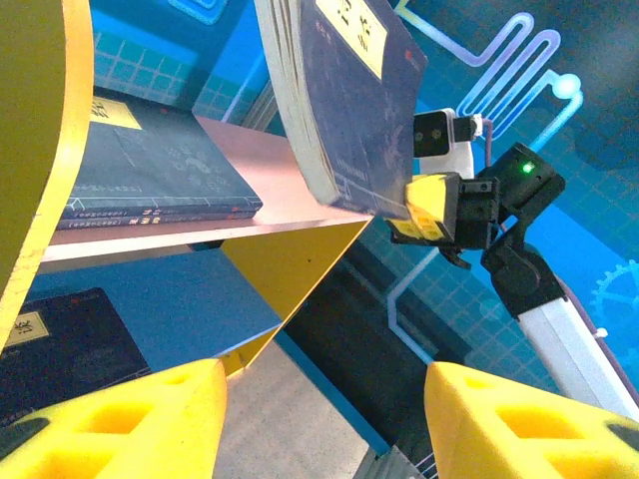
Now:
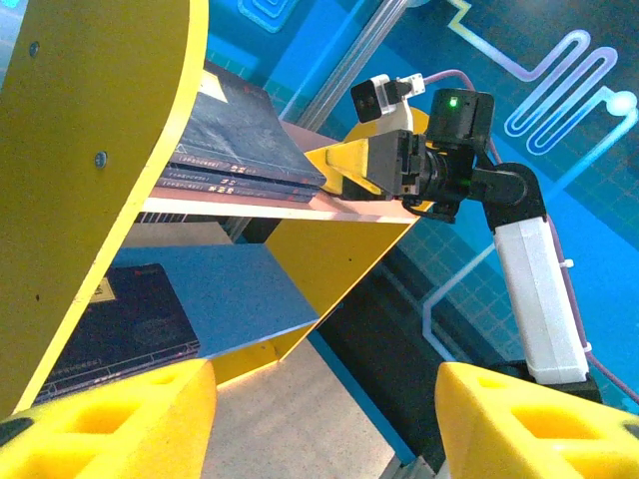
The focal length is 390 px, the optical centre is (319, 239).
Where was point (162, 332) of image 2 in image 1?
[107, 365]
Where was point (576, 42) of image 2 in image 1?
[521, 25]
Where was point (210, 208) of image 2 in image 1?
[132, 243]
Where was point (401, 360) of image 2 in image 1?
[370, 353]
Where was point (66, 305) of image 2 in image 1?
out of view
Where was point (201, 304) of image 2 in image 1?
[152, 324]
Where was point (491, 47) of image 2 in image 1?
[438, 32]
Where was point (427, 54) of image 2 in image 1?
hidden
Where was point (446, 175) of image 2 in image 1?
hidden
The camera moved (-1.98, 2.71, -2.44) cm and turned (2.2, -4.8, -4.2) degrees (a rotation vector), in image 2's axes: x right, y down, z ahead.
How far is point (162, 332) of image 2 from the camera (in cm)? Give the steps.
Same point in image 1: (107, 365)
Lens distortion: small
Corrected for the turn = (107, 365) rotated by (-2.2, 4.8, 4.2) degrees = (137, 362)
Parallax in y = 362 - 332 = 30 px
Pixels from centre = 362 - 239 = 123 px
Depth = (focal length * move down - pixels from centre * move ahead) / parallax = (390 * 2.71 - 123 * (-2.44)) / 30 = (1056.9 - (-300.12)) / 30 = 1357.02 / 30 = 45.2 cm
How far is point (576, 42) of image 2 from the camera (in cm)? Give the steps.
Same point in image 1: (521, 25)
Lens distortion: small
Corrected for the turn = (521, 25) rotated by (-2.2, 4.8, 4.2) degrees = (575, 51)
Parallax in y = 51 - 42 = 9 px, too small to triangulate
Depth: about 67.7 cm
